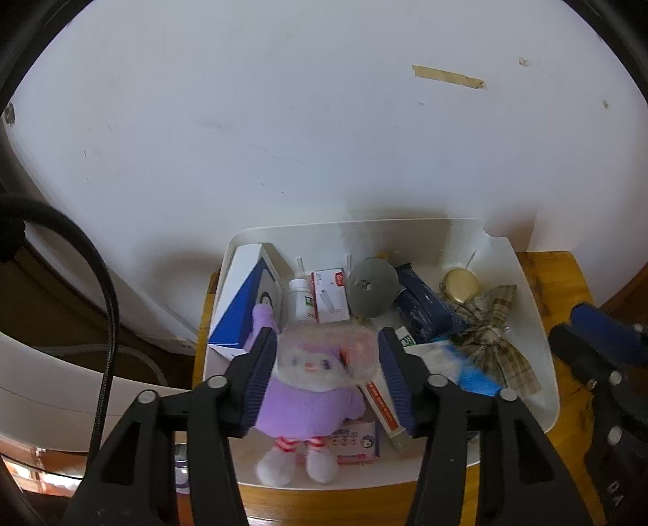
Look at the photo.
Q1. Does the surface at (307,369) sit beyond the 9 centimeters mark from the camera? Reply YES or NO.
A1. YES.

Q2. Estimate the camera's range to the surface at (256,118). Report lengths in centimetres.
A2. Roughly 16.5 centimeters.

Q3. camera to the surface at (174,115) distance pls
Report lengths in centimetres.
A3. Roughly 14.9 centimeters.

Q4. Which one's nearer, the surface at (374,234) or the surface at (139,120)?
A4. The surface at (139,120).

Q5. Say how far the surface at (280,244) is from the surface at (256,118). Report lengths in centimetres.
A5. Roughly 13.5 centimeters.

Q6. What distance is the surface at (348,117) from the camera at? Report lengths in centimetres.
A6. Roughly 16.8 centimeters.

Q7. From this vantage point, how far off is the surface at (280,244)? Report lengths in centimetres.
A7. Roughly 26.4 centimeters.

